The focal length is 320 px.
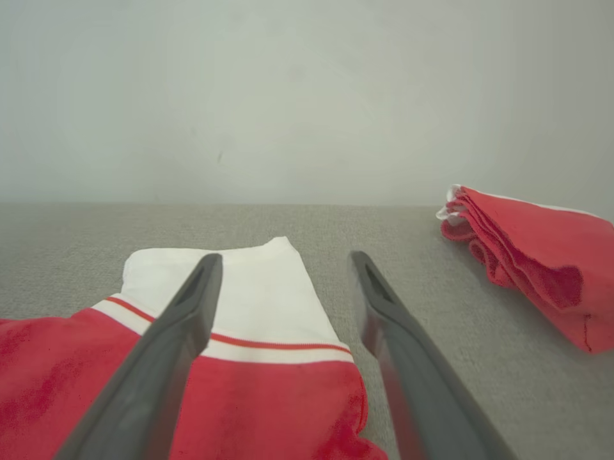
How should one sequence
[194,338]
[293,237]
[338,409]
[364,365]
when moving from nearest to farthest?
[194,338], [338,409], [364,365], [293,237]

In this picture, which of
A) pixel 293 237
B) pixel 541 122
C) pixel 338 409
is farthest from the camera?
pixel 541 122

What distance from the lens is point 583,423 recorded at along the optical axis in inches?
5.91

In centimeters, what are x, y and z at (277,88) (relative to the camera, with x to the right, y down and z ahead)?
(-4.1, -19.1, 43.7)

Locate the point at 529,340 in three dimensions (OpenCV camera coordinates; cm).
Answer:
(13.9, 6.9, 19.3)

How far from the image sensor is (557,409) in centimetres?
15.6

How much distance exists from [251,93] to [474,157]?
0.33 metres

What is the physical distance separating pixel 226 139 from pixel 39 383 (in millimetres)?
391

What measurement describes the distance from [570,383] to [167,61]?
0.52 meters

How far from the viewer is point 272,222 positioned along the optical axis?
313 millimetres

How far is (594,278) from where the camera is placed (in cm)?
15.7

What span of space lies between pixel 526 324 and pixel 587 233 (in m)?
0.07

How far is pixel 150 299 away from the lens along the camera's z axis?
0.671ft

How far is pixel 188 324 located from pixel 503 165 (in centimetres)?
52.6

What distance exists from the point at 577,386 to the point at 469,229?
13.0 cm

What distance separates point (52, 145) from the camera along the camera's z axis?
0.48 metres

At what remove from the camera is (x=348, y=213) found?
1.109ft

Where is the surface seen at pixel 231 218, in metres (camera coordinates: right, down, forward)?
(-0.078, -0.012, 0.323)

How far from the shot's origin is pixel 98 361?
155mm

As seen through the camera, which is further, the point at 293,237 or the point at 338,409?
the point at 293,237

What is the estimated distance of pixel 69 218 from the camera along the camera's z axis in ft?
1.04

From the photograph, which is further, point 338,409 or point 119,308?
point 119,308

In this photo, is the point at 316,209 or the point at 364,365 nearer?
the point at 364,365
